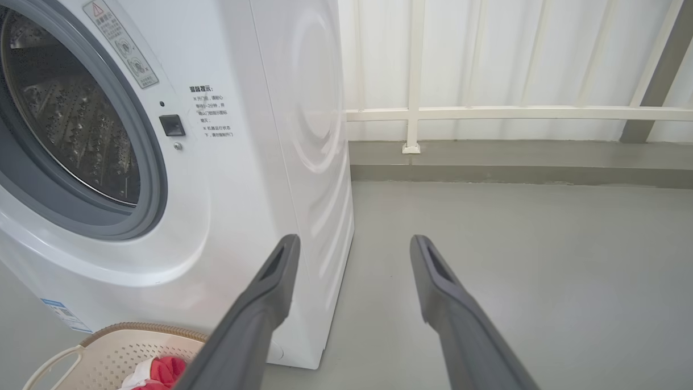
Looking through the camera, the white railing located at (x=522, y=112) is about 1146 millimeters away.
In camera coordinates, the low kerb located at (x=522, y=163) has a depth of 1109 millimeters.
Measured point to point, the spot at (x=276, y=128) and the spot at (x=264, y=225) are 116 millimeters apart.
